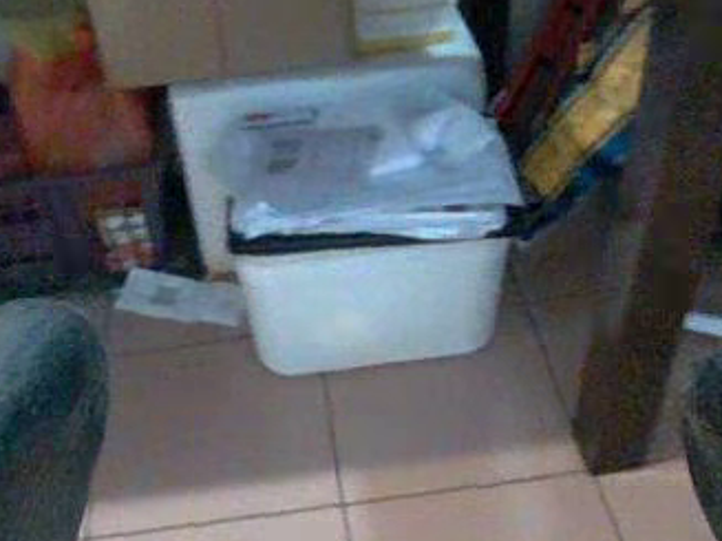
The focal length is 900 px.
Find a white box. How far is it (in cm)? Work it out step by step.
Position in the image: (327, 310)
Edge pixels: (251, 314), (498, 300)
Size in pixels = √((498 - 251)² + (314 - 300)²) = 247 px
Actual size ≈ 27.8 cm
Depth = focal length · actual size / size in pixels = 900 · 27.8 / 247 = 101.3 cm
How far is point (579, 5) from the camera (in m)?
1.211
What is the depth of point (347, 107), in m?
1.037
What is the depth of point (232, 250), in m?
0.928
